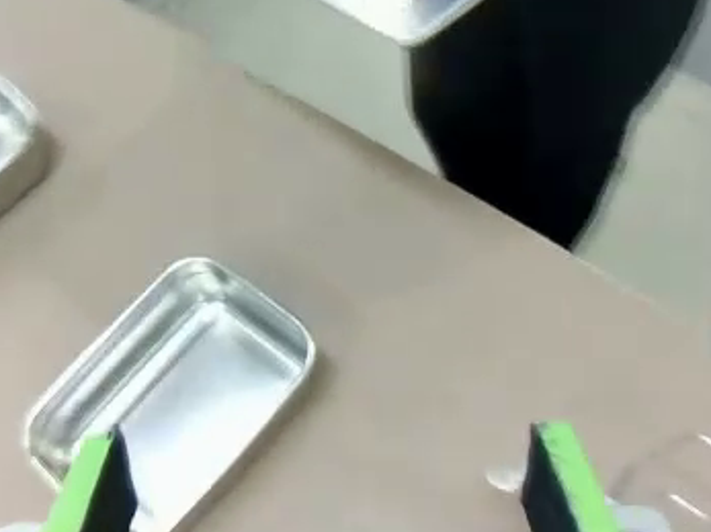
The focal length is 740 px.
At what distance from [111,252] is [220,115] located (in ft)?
0.505

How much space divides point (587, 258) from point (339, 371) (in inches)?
43.93

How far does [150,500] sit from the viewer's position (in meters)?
0.476

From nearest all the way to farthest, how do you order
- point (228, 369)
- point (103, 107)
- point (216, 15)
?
point (228, 369)
point (103, 107)
point (216, 15)

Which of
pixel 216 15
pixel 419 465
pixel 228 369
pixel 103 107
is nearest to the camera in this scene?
pixel 419 465

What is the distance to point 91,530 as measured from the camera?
0.111 meters

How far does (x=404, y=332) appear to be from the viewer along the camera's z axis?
0.520 metres

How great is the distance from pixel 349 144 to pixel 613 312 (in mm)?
248

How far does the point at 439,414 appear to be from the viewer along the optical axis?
1.613 ft

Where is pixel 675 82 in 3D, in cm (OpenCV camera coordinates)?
(80.2, -43.9, 169.8)

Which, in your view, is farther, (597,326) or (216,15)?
(216,15)

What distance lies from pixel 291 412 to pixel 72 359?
174 millimetres

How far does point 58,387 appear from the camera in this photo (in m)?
0.466

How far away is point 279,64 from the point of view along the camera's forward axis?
1.853m

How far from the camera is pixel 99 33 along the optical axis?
69.3cm

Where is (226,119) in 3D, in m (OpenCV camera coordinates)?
(-0.110, -0.126, 0.624)

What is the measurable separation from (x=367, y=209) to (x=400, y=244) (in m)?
0.040

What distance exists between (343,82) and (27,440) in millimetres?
1485

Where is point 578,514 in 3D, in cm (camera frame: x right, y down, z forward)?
(3.5, 3.9, 10.9)

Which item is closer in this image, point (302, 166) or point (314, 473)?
point (314, 473)

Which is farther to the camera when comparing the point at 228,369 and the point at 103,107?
the point at 103,107

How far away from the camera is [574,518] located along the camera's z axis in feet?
0.357

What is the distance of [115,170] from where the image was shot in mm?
607
